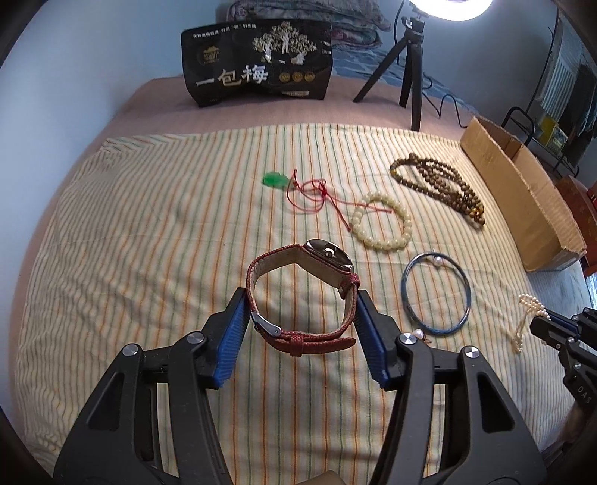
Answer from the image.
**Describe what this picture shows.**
A gripper holds a watch above a striped cloth with bracelets, beads and a pendant spread out on it, with a black packet and a cardboard box nearby.

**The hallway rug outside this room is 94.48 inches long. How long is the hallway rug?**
The hallway rug is 94.48 inches long.

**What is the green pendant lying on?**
The striped cloth

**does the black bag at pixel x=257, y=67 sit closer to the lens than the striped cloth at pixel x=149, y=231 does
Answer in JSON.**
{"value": false}

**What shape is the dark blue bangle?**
A round ring

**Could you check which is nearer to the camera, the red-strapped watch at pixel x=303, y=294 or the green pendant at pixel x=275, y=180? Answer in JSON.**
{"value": "red-strapped watch"}

